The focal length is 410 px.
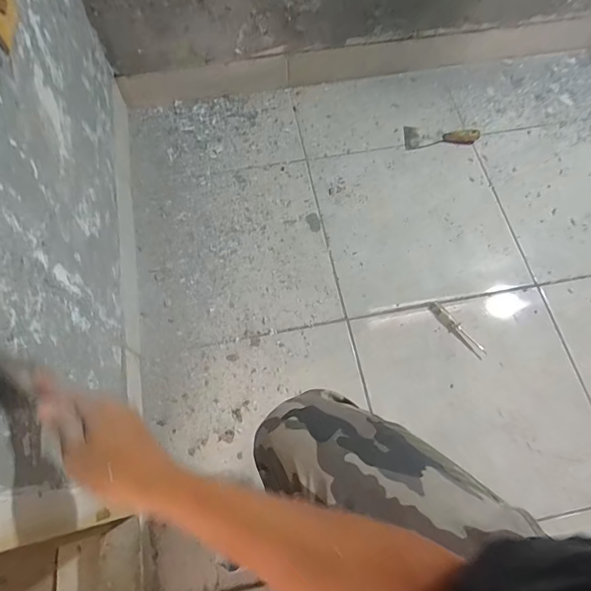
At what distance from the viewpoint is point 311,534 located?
0.316 m

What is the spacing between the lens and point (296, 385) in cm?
76.7

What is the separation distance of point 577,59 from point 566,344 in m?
0.780

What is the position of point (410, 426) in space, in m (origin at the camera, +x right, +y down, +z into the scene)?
(0.210, 0.240, 0.754)

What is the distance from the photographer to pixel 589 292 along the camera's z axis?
2.747 feet

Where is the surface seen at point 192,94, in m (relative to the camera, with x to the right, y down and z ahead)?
(-0.249, -0.485, 0.994)

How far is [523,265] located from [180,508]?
819 millimetres

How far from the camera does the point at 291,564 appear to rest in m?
0.313

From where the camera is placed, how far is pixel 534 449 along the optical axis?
2.368 ft

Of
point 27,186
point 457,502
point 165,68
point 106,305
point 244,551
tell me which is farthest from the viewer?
point 165,68

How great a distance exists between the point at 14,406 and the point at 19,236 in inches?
7.23

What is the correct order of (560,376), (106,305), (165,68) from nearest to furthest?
(106,305) < (560,376) < (165,68)

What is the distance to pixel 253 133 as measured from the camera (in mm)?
982

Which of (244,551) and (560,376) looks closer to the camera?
(244,551)

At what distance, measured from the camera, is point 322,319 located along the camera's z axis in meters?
0.817

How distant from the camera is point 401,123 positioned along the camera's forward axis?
1.002m

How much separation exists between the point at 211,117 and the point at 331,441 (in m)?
0.834

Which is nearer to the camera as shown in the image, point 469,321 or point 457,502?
point 457,502

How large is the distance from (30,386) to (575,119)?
1207 millimetres

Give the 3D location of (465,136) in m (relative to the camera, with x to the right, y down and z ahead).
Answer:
(0.399, -0.374, 0.966)

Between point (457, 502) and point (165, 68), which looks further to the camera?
point (165, 68)

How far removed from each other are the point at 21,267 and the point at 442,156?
0.862 metres

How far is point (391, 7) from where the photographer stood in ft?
2.916
